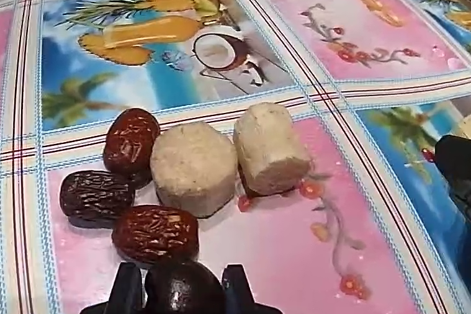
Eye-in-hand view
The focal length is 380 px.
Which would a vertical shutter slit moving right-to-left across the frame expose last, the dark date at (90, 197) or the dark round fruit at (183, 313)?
the dark date
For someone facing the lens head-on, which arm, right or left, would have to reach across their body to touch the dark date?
left
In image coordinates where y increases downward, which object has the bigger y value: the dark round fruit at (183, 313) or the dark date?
the dark round fruit
